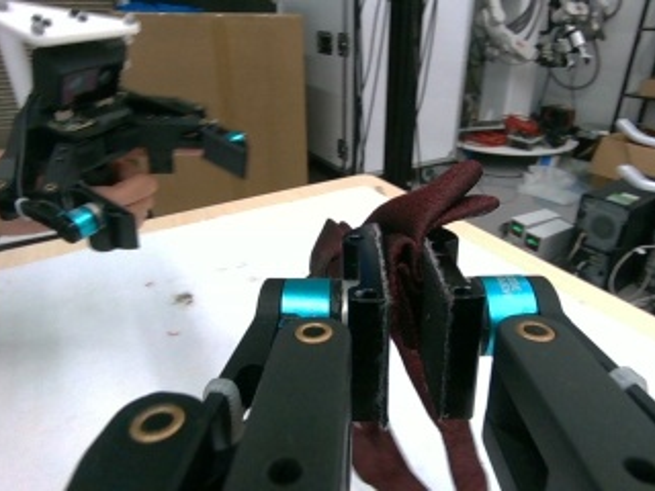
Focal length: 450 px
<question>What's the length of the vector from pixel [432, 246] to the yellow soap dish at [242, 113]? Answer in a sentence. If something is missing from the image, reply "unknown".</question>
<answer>unknown</answer>
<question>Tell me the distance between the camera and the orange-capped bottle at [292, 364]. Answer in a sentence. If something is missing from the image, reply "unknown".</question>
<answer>unknown</answer>
<question>Would you say the fabric at [408, 277] lies more than 0.2 meters from where the camera is? If something is missing from the image, reply "unknown".</question>
<answer>no</answer>
<question>For my depth test, please say which of pixel [402, 440] and pixel [557, 62] is the farther object. Tell me briefly.</question>
<answer>Pixel [557, 62], by depth.</answer>
